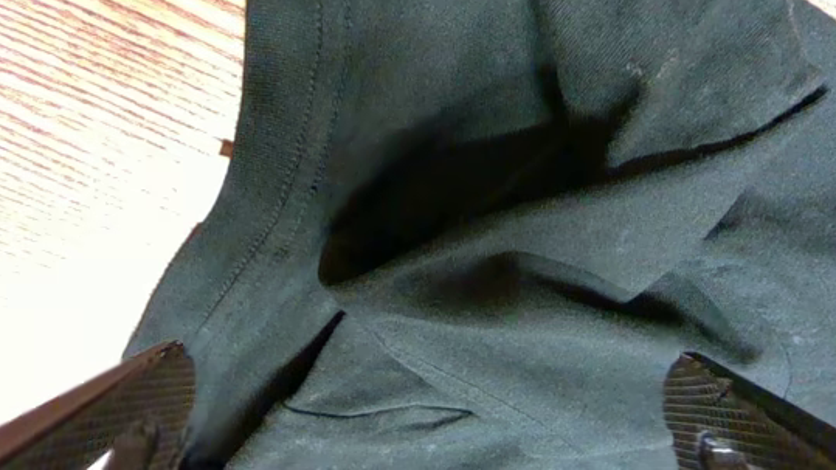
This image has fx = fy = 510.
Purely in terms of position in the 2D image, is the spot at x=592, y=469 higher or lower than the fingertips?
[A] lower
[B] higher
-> A
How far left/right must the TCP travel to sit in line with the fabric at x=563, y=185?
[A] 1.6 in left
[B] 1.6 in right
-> B
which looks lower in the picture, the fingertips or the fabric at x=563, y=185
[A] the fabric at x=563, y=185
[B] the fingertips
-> B
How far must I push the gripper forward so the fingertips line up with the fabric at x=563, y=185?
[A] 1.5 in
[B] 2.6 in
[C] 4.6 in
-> B
